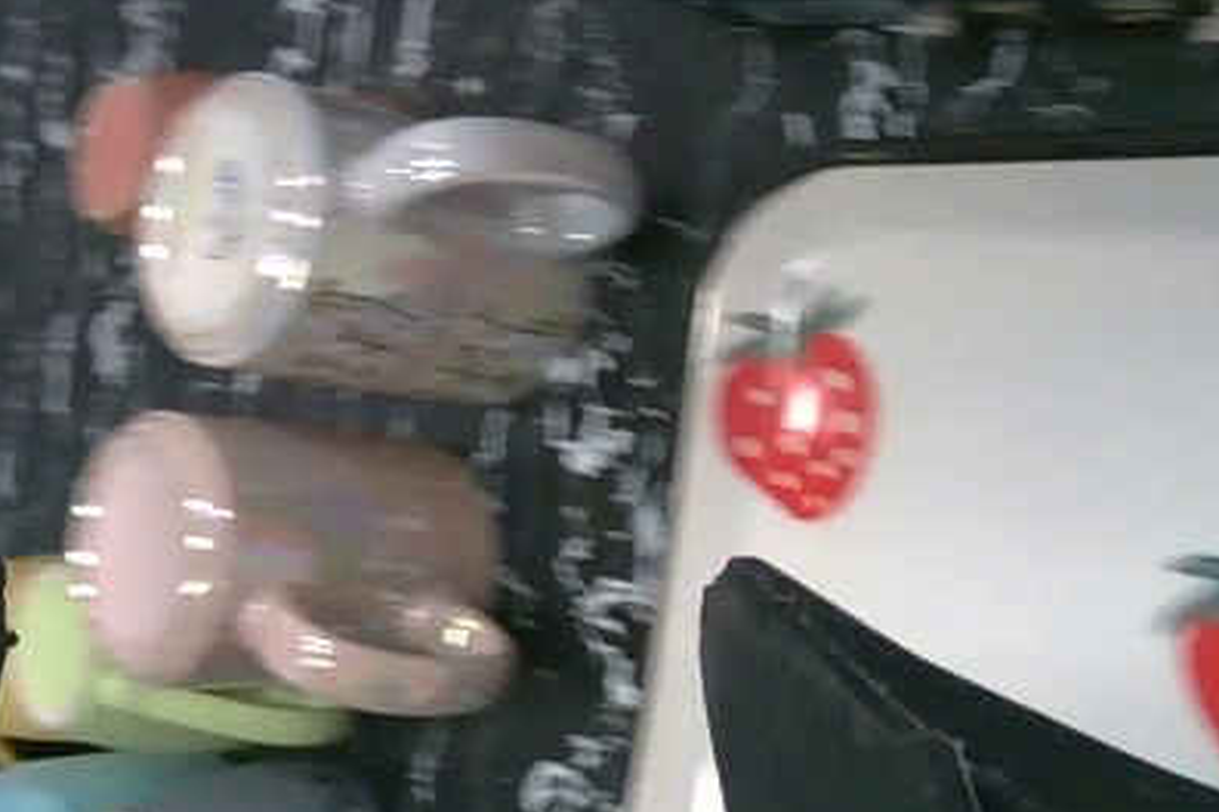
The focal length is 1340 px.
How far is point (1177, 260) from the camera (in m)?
0.299
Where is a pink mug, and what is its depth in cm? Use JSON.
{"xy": [279, 548], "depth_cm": 39.2}
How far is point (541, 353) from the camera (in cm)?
43.3
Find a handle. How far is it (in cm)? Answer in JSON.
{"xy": [452, 159], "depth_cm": 35.1}
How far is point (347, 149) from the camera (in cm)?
36.6
